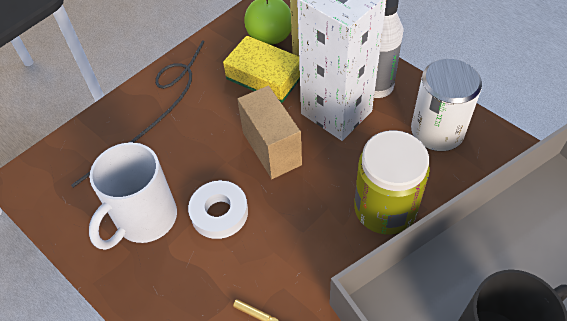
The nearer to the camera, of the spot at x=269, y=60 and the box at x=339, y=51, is the box at x=339, y=51.
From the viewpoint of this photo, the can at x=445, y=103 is 675 millimeters away.
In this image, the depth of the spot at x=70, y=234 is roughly 718 millimeters.
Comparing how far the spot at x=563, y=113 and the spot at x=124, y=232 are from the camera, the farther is the spot at x=563, y=113.
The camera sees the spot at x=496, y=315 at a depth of 627 millimeters.
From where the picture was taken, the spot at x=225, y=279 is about 675 millimeters away.
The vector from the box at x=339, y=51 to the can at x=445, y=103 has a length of 147 millimeters.
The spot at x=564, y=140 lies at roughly 715 millimeters from the camera.
